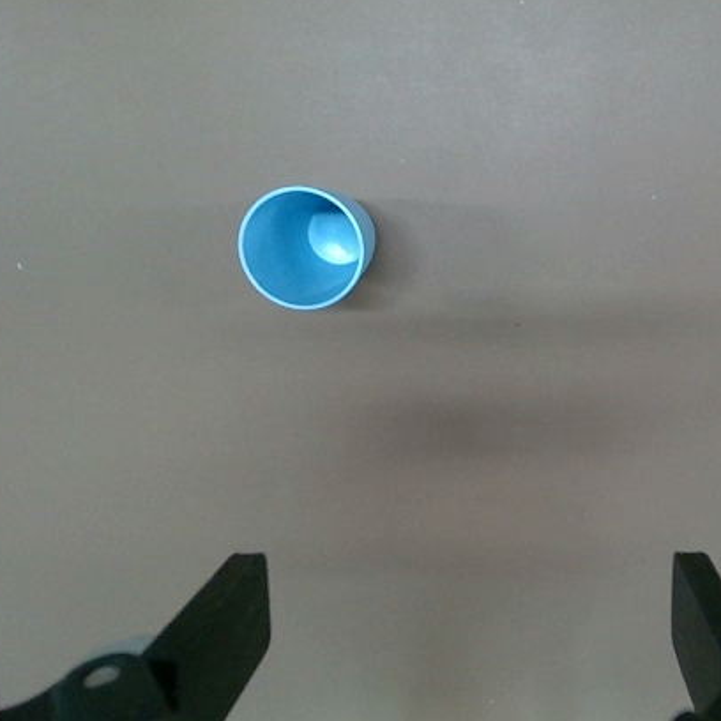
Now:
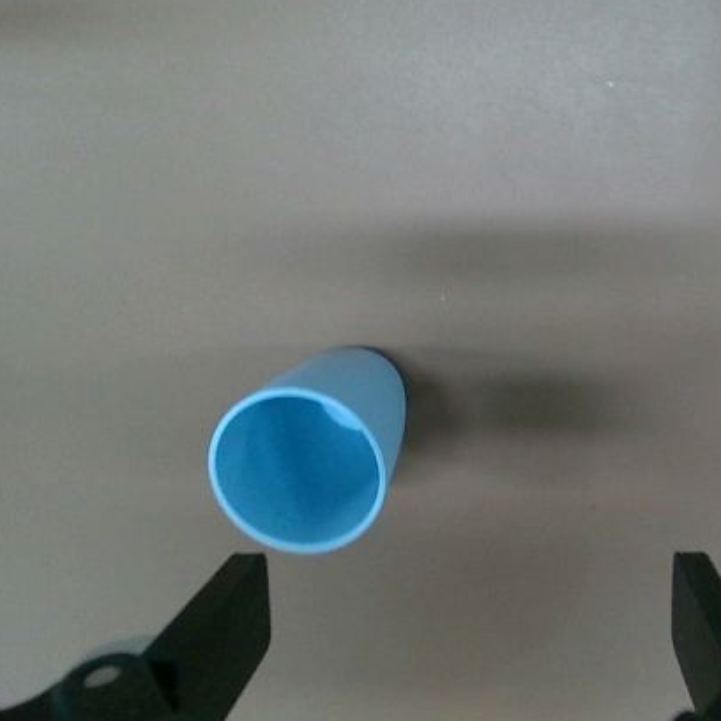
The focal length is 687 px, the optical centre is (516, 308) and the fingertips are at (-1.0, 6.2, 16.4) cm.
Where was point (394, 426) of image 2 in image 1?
[369, 242]
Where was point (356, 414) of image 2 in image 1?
[349, 211]
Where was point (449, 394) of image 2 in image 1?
[409, 237]
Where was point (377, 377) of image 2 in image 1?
[354, 207]
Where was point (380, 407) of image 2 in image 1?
[357, 217]
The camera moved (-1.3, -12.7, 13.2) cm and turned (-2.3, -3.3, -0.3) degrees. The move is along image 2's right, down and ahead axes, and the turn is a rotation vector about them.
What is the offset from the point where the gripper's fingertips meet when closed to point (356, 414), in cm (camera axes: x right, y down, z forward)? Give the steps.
In image 1: (349, 211)
Lens distortion: small
Without the rotation = (349, 211) rotated by (2.3, 3.3, 0.3) degrees = (390, 183)
Disparity in y = 183 − 414 = -231 px
Pixels from centre = 183 − 308 = -125 px
Depth = (focal length × move down − pixels from centre × move ahead) ÷ disparity = (687 × (-12.7) − (-125) × 13.2) ÷ (-231) = (-8724.9 − (-1650)) ÷ (-231) = -7074.9 ÷ (-231) = 30.6 cm
Right of the camera = (x − centre x) × depth ÷ focal length = (356 − 516) × 30.6 ÷ 687 = -7.1 cm
Down from the camera = (y − centre y) × depth ÷ focal length = (414 − 308) × 30.6 ÷ 687 = 4.7 cm
Offset = (right, down, depth) − fingertips = (-7.1, 4.7, 30.6) − (-1.0, 6.2, 16.4) = (-6.1, -1.5, 14.2) cm
Would closing now pinch that exact spot? no
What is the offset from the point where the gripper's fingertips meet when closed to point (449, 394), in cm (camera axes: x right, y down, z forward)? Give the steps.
In image 1: (409, 237)
Lens distortion: small
Without the rotation = (409, 237) rotated by (2.3, 3.3, 0.3) degrees = (449, 209)
Disparity in y = 209 − 394 = -185 px
Pixels from centre = 209 − 308 = -99 px
Depth = (focal length × move down − pixels from centre × move ahead) ÷ disparity = (687 × (-12.7) − (-99) × 13.2) ÷ (-185) = (-8724.9 − (-1306.8)) ÷ (-185) = -7418.1 ÷ (-185) = 40.1 cm
Right of the camera = (x − centre x) × depth ÷ focal length = (449 − 516) × 40.1 ÷ 687 = -3.9 cm
Down from the camera = (y − centre y) × depth ÷ focal length = (394 − 308) × 40.1 ÷ 687 = 5.0 cm
Offset = (right, down, depth) − fingertips = (-3.9, 5.0, 40.1) − (-1.0, 6.2, 16.4) = (-2.9, -1.2, 23.7) cm
Would closing now pinch that exact spot? no
